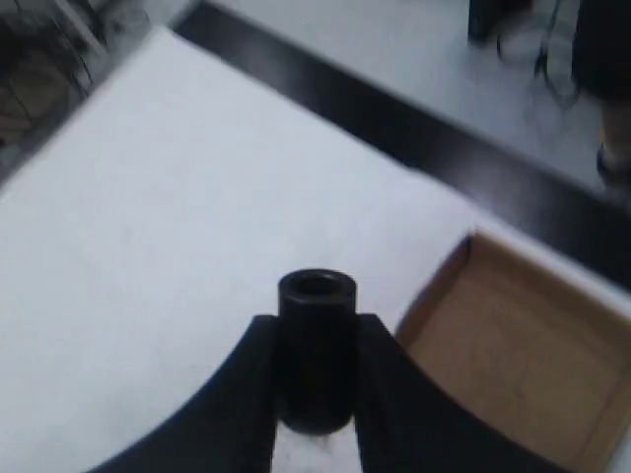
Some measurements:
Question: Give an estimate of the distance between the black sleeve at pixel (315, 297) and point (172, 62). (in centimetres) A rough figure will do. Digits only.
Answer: 66

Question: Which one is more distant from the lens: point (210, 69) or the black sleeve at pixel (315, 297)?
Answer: point (210, 69)

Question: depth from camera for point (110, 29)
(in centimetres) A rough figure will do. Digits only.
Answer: 197

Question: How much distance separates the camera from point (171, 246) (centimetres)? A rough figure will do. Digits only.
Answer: 55

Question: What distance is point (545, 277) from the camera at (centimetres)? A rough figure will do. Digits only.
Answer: 41

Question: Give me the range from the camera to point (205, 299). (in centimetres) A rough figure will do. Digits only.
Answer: 51

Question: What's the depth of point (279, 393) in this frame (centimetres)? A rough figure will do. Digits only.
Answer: 11

